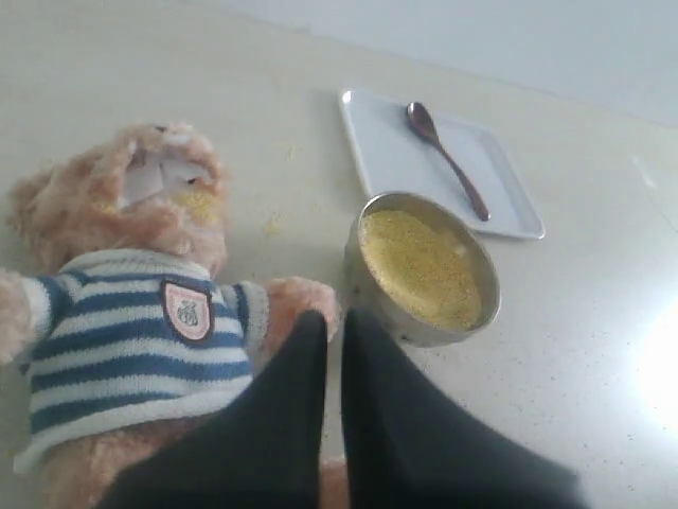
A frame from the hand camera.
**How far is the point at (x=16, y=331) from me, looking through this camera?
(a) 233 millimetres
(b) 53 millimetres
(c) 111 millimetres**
a

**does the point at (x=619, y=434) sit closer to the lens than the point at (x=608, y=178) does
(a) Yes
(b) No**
a

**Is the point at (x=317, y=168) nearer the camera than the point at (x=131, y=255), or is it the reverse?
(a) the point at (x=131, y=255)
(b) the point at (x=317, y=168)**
a

